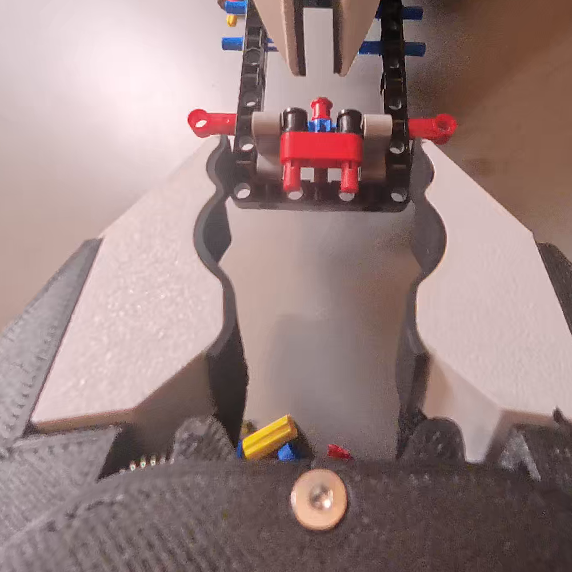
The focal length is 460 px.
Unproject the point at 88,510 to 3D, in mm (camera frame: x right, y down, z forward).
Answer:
(-20, 22, 58)

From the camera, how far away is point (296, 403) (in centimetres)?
16.4

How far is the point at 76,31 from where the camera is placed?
0.804 feet

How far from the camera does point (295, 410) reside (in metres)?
0.164

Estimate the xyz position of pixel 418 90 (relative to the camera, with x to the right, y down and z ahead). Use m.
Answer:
(0.056, -0.082, 0.175)

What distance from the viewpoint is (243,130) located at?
0.140 meters

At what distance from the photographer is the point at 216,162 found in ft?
0.381

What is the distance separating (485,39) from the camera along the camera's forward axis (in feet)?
0.561

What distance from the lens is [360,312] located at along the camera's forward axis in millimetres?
164

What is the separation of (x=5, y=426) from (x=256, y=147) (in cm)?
9.1

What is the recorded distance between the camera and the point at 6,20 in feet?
0.869

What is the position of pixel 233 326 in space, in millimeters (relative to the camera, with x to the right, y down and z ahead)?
(-8, 5, 79)

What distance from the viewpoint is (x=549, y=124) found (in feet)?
0.513
